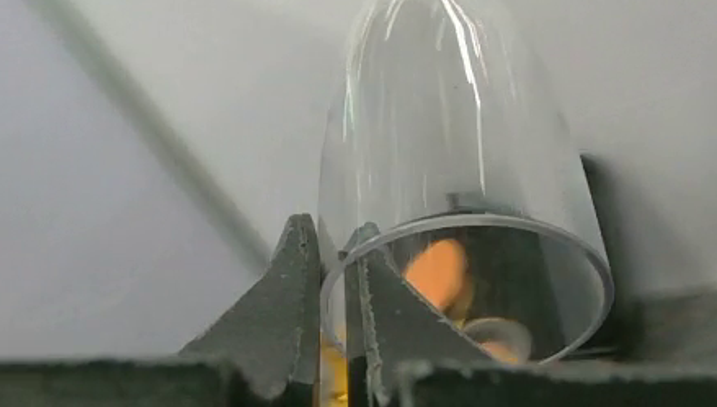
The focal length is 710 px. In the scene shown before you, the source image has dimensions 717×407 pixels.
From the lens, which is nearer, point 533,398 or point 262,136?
point 533,398

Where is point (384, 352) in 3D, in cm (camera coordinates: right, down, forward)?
(0.3, 1.6, 8.1)

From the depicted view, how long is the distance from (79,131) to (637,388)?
1027 mm

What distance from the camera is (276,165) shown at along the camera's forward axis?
103.2 centimetres

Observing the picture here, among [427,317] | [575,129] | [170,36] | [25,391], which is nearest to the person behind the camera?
[25,391]

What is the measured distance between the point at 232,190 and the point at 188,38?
26.5cm

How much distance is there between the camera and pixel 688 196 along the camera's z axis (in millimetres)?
771

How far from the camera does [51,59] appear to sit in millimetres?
961

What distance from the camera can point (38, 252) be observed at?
90.4 cm

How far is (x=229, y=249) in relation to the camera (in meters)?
1.123

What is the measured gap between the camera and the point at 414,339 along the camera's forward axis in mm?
85

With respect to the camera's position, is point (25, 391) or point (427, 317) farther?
point (427, 317)

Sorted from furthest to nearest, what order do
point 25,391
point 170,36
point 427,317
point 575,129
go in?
point 170,36 → point 575,129 → point 427,317 → point 25,391

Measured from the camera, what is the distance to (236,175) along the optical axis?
3.565ft

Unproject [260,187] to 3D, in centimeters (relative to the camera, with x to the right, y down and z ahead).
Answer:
(-15.0, -2.6, 107.9)

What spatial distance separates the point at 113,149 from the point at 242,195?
20.9 cm

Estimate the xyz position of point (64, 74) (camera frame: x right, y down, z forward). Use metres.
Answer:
(-0.414, -0.182, 0.971)

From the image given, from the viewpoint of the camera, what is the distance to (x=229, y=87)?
3.191ft

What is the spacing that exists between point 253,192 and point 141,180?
17.0cm

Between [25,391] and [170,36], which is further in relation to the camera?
[170,36]

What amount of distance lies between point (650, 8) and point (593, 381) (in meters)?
0.708

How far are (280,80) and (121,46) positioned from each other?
27.1cm

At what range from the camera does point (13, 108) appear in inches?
35.93
